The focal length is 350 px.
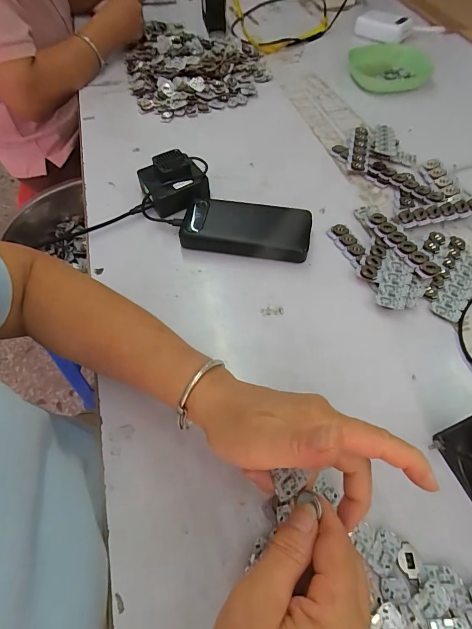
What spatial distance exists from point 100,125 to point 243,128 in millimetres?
248

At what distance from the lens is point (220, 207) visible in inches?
17.42

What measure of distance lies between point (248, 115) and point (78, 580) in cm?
64.5

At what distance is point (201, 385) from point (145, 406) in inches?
4.77

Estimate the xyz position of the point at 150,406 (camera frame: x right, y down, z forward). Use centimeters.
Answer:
(-8.2, 8.8, 33.7)

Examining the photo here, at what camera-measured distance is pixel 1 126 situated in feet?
2.357

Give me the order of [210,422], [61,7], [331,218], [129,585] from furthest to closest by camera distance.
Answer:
1. [61,7]
2. [331,218]
3. [129,585]
4. [210,422]

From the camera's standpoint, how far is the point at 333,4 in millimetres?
854

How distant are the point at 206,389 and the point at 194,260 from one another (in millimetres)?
226

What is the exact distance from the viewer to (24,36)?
0.555 metres

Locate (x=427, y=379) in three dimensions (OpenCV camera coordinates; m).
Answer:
(0.187, 0.063, 0.343)

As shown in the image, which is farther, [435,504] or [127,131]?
[127,131]

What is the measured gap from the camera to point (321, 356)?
1.193 ft

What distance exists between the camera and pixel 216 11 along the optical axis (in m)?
0.760

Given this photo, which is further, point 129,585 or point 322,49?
point 322,49

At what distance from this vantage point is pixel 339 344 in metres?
0.367

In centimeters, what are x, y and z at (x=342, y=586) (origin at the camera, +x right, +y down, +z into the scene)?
(5.2, 13.1, 17.4)

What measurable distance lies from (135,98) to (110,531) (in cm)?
65.2

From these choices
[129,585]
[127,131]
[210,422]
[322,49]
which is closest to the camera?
[210,422]

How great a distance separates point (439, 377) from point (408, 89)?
1.891 feet

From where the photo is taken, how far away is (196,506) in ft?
0.961

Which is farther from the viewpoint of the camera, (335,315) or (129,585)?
(335,315)

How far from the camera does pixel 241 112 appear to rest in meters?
0.597
